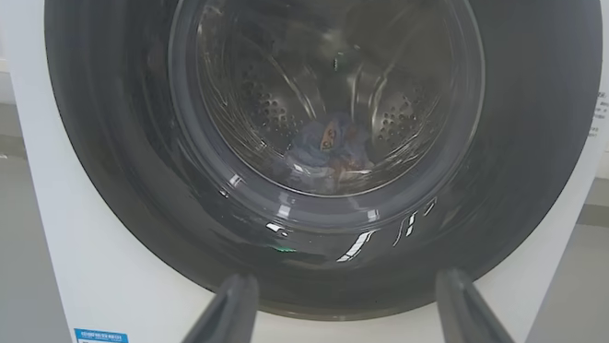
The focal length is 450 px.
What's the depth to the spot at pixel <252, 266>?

approximately 0.473 m

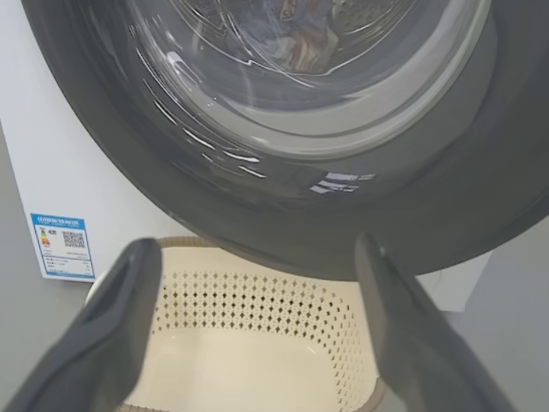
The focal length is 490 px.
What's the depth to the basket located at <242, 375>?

approximately 0.594 m

